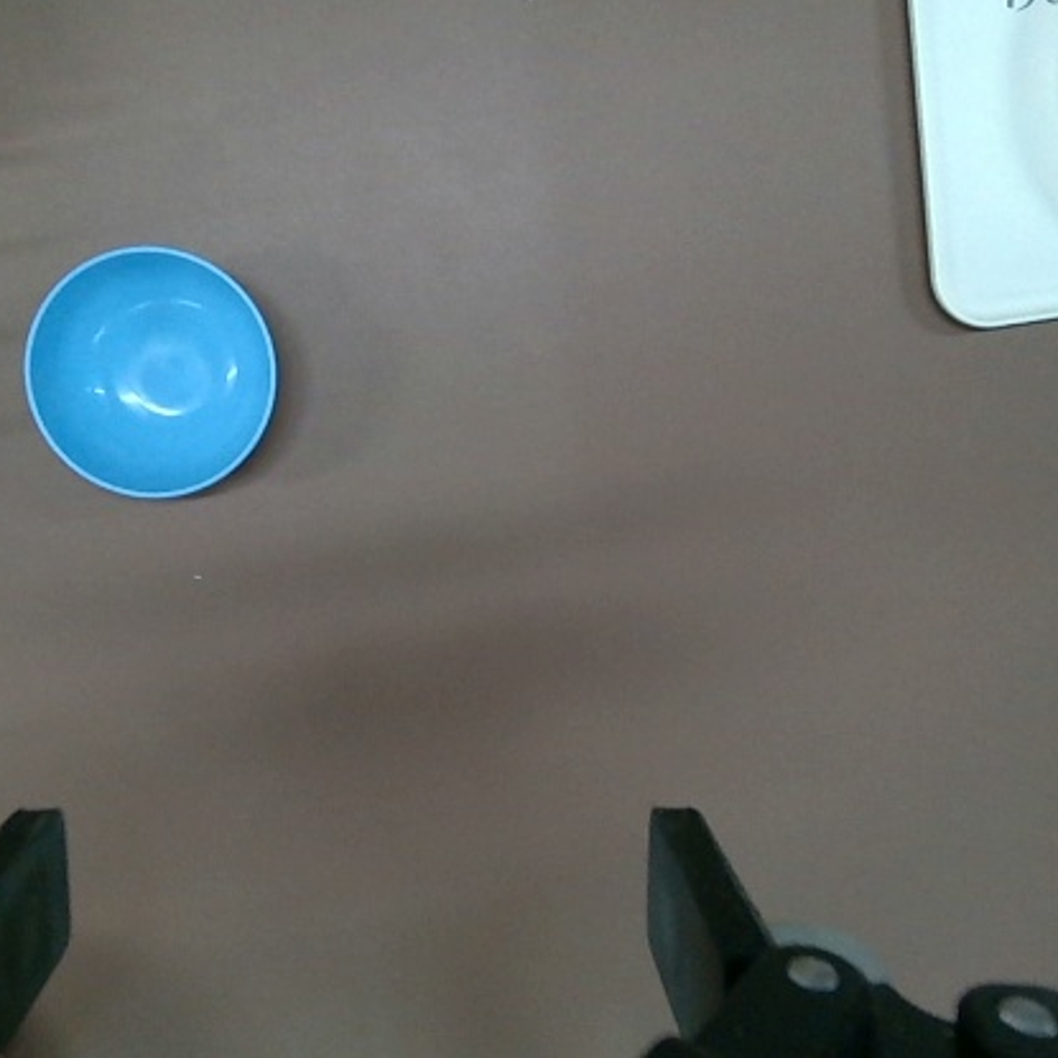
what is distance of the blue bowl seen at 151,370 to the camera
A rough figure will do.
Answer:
The blue bowl seen at 151,370 sits about 57 cm away.
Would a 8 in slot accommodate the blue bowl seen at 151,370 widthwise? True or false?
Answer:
true
